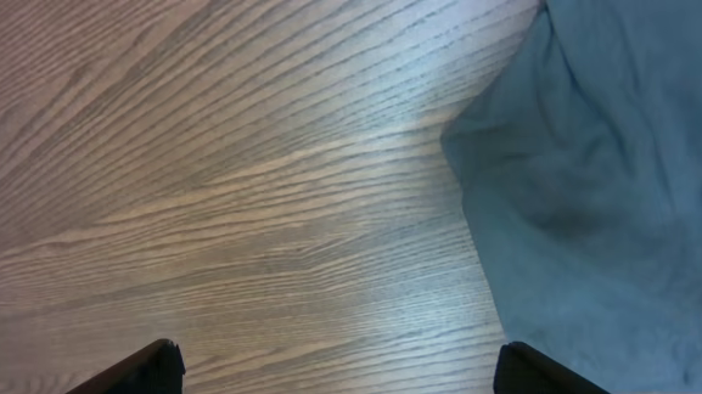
In the pointing direction, the distance still to close between the jaws and the grey cloth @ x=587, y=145 is 14.4 cm.
In the wrist view, the vertical jog that puts the tool tip in line with the grey cloth is 1.7 cm up.
The left/right gap between the gripper fingers and the grey cloth measures 13.7 cm to the right.
